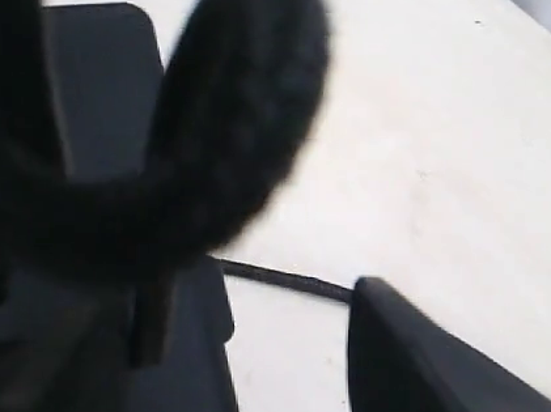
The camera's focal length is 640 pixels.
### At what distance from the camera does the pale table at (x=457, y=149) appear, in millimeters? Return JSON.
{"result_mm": 353}

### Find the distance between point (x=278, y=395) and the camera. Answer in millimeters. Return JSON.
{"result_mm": 265}

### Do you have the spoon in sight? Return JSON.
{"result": false}

